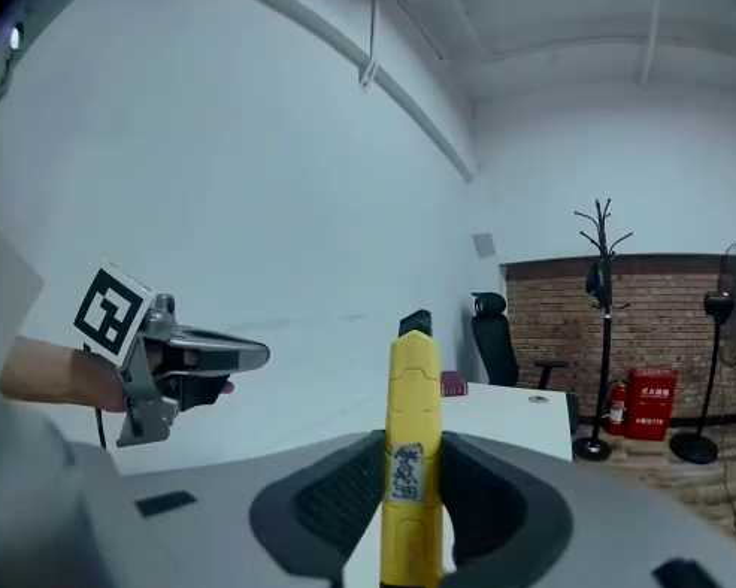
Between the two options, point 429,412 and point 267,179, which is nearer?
point 429,412

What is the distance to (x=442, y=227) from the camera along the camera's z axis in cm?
131.5

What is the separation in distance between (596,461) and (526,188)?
2.27m

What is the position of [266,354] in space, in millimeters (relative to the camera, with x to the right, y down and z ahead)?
(-120, 67, 253)

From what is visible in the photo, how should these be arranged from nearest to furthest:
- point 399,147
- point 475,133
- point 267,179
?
point 267,179 → point 399,147 → point 475,133

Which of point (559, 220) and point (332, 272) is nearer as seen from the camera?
point (332, 272)

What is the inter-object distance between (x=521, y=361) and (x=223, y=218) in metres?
2.27

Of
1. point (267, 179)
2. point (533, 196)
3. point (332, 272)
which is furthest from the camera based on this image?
point (533, 196)

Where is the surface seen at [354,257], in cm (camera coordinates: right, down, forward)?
(-4.6, -12.3, 76.7)

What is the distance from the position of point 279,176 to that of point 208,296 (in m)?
0.36

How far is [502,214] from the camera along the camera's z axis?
5.763ft

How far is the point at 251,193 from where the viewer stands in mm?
529

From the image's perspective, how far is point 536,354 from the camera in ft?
5.30

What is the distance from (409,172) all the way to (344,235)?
616mm

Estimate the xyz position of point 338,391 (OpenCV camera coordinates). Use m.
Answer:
(-0.098, 0.296, 0.656)

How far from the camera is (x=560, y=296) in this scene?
150.8 cm

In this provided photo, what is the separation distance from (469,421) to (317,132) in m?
1.00

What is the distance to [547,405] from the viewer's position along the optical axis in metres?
0.51

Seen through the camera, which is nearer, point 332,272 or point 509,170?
point 332,272

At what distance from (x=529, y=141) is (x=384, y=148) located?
5.536ft

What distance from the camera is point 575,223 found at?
4.346 feet

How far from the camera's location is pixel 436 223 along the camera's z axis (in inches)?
49.71

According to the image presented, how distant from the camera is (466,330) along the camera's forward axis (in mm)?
1485
